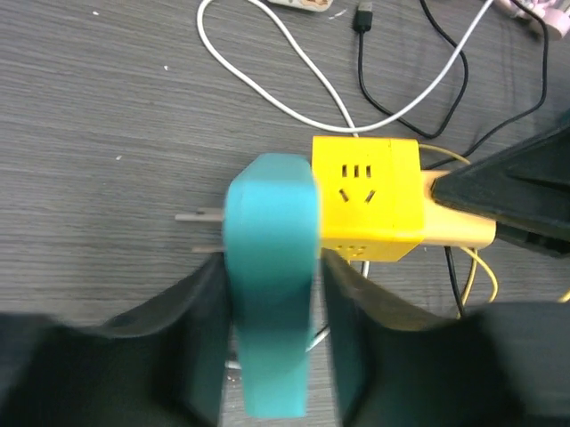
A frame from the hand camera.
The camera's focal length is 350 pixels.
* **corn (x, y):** not visible
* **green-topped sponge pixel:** not in view
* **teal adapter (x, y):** (x=272, y=267)
